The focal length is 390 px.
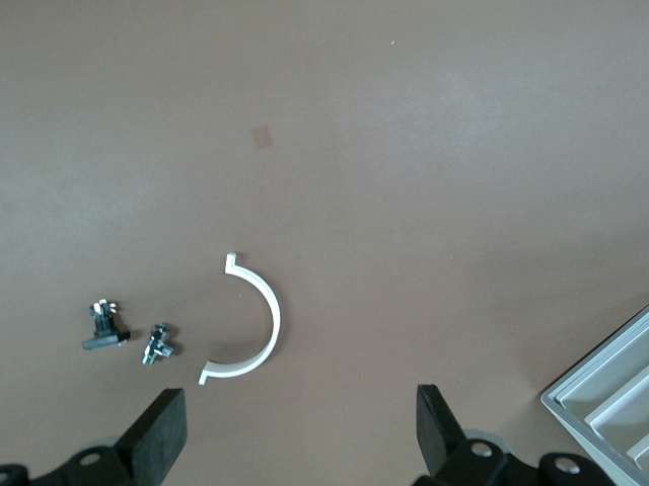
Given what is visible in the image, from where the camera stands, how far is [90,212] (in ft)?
1.776

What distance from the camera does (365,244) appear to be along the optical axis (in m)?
0.556

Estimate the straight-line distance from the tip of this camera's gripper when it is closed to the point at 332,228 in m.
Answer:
0.398

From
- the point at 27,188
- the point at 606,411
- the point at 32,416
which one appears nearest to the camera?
the point at 606,411

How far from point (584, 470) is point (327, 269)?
472 millimetres

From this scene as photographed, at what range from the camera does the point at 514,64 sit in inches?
20.72

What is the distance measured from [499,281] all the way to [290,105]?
386 mm

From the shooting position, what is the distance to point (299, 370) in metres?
0.580

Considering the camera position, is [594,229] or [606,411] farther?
[594,229]

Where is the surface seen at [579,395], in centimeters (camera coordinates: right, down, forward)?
(36.6, 21.6, 56.6)

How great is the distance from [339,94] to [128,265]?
378 millimetres

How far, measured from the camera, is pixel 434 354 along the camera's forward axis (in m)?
0.581

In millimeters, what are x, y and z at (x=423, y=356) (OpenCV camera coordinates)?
(142, 162, 581)

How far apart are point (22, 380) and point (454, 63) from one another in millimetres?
762

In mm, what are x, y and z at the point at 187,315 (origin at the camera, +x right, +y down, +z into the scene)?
(-202, 98, 564)

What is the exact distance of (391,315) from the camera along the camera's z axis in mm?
571

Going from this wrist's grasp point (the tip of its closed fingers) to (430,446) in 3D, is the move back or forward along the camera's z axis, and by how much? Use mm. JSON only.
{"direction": "back", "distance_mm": 35}

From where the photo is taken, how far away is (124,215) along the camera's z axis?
1.782ft

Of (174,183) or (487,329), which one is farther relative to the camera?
(487,329)

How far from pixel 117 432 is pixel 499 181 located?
26.38 inches

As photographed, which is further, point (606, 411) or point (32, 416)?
point (32, 416)

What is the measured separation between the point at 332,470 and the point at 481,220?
44.0 cm

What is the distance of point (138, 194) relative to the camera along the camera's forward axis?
1.771ft

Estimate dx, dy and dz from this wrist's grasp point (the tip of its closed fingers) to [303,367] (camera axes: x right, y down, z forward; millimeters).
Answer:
(-25, 114, 415)

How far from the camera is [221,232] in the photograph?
0.549 metres

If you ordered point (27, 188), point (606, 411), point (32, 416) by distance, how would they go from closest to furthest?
point (606, 411) → point (27, 188) → point (32, 416)

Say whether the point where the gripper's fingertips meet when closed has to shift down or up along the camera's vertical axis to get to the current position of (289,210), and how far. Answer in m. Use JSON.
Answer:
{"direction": "up", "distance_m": 0.114}
